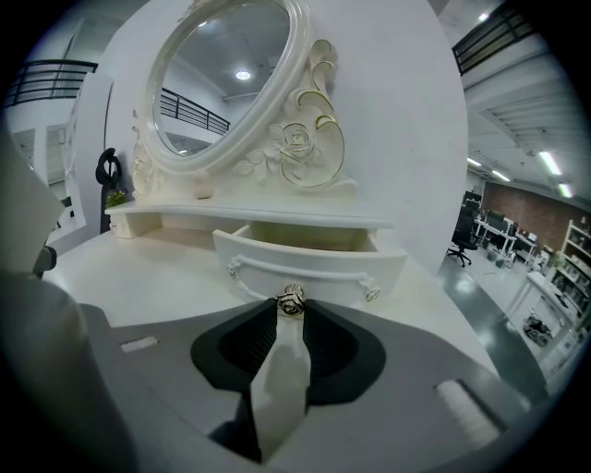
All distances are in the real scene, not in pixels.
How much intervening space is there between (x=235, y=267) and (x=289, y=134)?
8.84 inches

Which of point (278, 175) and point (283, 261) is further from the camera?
point (278, 175)

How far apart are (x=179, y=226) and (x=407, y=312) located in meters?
0.515

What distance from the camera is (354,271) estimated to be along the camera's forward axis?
0.105 metres

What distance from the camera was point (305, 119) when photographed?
0.671ft

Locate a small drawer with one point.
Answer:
[314, 264]

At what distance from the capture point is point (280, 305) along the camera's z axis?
107 millimetres

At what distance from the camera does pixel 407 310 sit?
0.127 meters

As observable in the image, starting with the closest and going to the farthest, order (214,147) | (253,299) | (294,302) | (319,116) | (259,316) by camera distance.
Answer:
1. (259,316)
2. (294,302)
3. (253,299)
4. (319,116)
5. (214,147)

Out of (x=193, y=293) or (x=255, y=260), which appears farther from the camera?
(x=193, y=293)

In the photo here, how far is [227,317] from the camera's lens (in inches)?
2.73

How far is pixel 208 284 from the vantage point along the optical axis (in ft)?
0.536

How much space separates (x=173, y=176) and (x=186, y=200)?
0.139 m

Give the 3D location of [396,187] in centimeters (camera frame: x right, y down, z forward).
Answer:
(21.5, -9.7, 24.7)

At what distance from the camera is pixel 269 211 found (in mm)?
145

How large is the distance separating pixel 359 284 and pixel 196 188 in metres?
0.301

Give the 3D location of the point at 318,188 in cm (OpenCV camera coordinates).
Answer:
(4.4, -8.1, 24.6)

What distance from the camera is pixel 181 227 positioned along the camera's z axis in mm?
329
